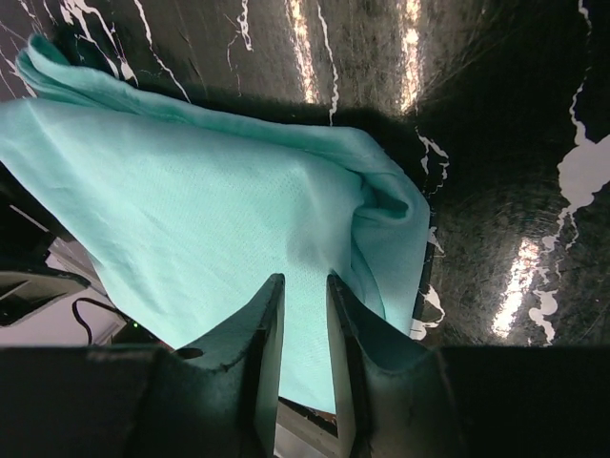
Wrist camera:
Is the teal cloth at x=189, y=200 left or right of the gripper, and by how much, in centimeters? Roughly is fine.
left: 5 cm
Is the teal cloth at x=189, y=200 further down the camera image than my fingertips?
no
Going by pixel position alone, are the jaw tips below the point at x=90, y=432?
no
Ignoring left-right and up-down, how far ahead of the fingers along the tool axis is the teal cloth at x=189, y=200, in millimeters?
33 mm
